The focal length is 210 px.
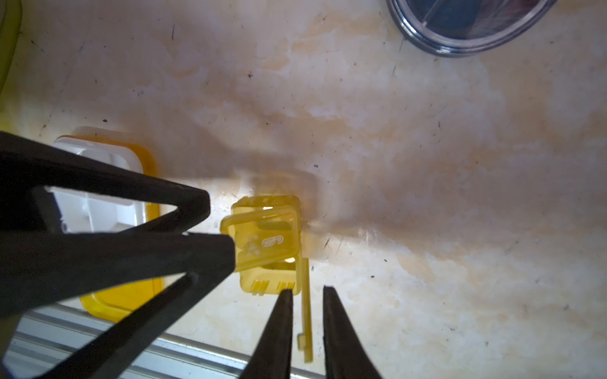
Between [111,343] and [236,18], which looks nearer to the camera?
[111,343]

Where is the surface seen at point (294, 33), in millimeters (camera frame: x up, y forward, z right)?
(81, 121, -6)

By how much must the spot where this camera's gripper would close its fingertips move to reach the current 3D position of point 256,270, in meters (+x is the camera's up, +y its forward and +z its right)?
(0.005, 0.028, -0.029)

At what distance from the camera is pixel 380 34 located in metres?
0.12

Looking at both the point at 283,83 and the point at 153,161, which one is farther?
the point at 153,161

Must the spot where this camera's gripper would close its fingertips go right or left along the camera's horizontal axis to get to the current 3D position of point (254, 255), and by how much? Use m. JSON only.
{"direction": "left", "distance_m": 0.028}

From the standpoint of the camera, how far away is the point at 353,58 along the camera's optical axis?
0.392 feet

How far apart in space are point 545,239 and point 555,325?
2.29 inches

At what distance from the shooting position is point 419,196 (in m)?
0.13

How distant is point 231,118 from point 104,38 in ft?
0.31

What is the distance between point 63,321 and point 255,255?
23.2 cm

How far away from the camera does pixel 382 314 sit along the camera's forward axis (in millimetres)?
153

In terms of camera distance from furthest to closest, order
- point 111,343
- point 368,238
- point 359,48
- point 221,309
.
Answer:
1. point 221,309
2. point 368,238
3. point 359,48
4. point 111,343

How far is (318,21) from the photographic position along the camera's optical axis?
11.8 centimetres

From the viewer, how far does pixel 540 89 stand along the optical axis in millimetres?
111

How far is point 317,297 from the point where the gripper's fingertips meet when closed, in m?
0.07

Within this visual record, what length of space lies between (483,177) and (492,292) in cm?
7.3

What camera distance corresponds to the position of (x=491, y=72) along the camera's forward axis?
112mm

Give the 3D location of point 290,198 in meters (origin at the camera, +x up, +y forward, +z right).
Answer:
(-0.007, 0.140, -0.009)

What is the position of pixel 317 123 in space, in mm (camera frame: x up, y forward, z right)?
(36, 130, 8)

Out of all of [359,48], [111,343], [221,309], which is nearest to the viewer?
[111,343]

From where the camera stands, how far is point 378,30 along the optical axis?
0.377 feet

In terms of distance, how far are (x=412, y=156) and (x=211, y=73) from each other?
0.13m

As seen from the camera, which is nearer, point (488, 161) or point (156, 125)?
point (488, 161)

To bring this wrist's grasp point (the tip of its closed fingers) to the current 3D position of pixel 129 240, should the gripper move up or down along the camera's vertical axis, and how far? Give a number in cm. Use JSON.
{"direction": "up", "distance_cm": 3.6}

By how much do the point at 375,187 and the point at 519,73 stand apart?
0.09 m

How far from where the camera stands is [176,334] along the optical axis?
18.4 centimetres
